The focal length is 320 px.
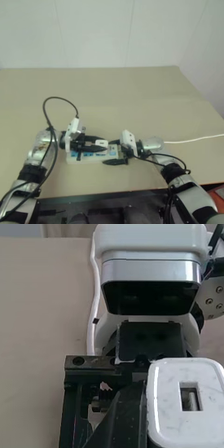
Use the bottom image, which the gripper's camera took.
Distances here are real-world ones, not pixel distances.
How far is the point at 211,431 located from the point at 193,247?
0.082 metres

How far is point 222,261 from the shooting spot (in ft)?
0.468

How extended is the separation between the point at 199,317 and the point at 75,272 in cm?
30.1

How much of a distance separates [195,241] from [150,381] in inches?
2.67

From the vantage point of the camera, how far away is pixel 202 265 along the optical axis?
0.443ft

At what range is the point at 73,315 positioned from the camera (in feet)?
1.180

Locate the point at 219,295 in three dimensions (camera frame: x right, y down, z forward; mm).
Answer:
(81, -31, 239)

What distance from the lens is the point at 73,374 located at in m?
0.170

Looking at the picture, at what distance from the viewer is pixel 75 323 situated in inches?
13.49

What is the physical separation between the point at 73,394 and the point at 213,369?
0.097m

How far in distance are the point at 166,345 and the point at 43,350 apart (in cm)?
16.4

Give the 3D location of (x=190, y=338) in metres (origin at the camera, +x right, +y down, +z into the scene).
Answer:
(0.045, 0.001, 0.180)

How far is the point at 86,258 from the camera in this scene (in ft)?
1.777

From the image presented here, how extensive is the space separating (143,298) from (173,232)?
3.1 centimetres

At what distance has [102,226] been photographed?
13.6cm

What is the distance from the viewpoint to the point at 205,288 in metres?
0.232

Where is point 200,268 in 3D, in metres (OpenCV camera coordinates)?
(0.037, -0.028, 0.134)

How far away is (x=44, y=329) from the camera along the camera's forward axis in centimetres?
33.4
